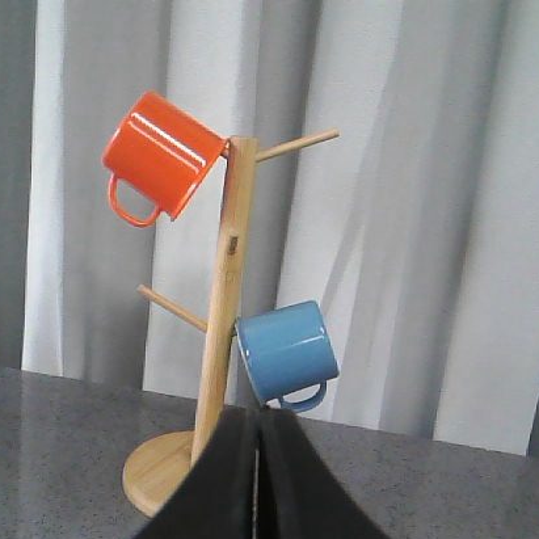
- How much jaw opening does the cup @ (x=283, y=341) require (cm)? Digits only.
= 6.8
